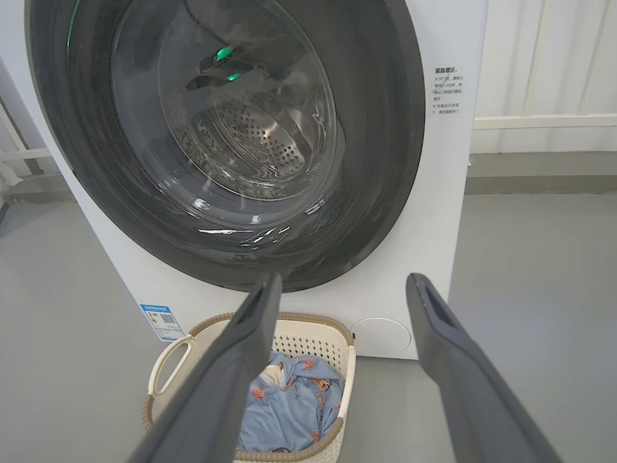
Looking at the spot at (304, 381) and the spot at (258, 55), the one further back is the spot at (304, 381).
Looking through the camera, the spot at (415, 44) is about 27 centimeters away.
Along the camera's viewing axis, the spot at (504, 150) is 118 centimeters out.
The distance between the lens and the spot at (581, 35) is 90 centimeters.
The spot at (373, 391) lies at roughly 54 centimeters from the camera.
In this image, the depth of the spot at (477, 204) is roughly 102 centimeters.
